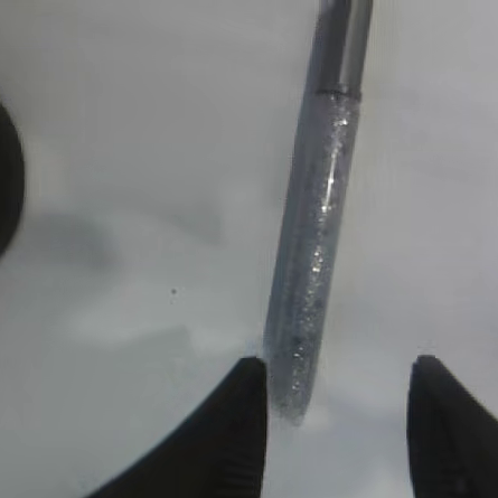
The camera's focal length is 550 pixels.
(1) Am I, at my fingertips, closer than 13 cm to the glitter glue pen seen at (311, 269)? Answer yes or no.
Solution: Yes
